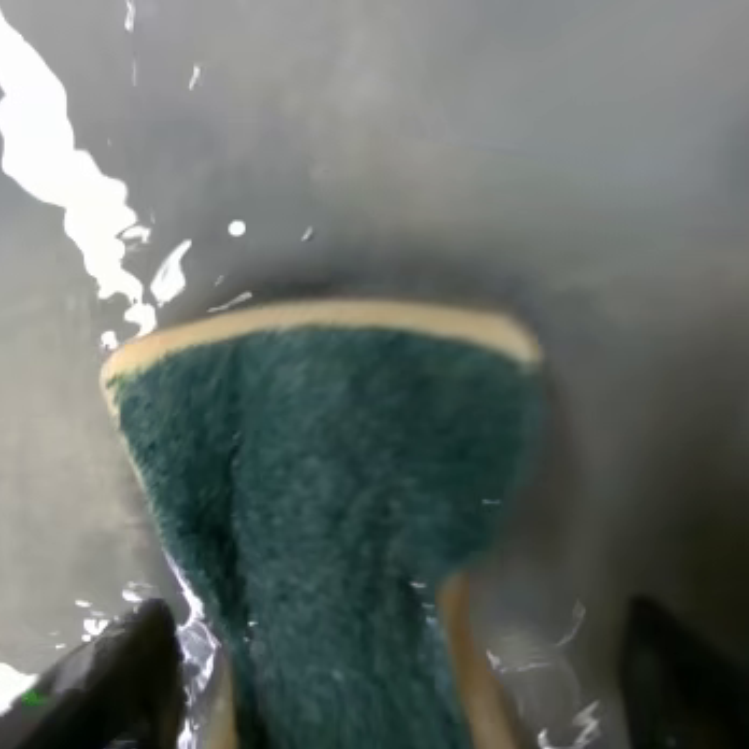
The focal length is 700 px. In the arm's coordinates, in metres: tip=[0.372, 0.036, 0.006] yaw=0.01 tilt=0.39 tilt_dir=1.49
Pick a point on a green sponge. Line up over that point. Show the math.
Green sponge: pixel (336, 496)
Spot straight below the gripper: (394, 636)
Error right in the picture ≈ -0.008 m
Error up in the picture ≈ 0.019 m
Picture right, in the arm's axes = (cos(yaw), sin(yaw)) = (cos(0.01), sin(0.01)) = (1.000, 0.010)
Picture up, in the arm's axes = (-sin(yaw), cos(yaw)) = (-0.010, 1.000)
Move = error right · picture right + error up · picture up = -0.008 · (1.000, 0.010) + 0.019 · (-0.010, 1.000) = (-0.008, 0.019) m
New position = tip + move = (0.372, 0.036) + (-0.008, 0.019) = (0.364, 0.055) m
Length of the move = √((-0.008)² + 0.019²) = 0.021 m
Lined up to begin with (within 0.02 m)? 0.021 ≥ 0.02, so no
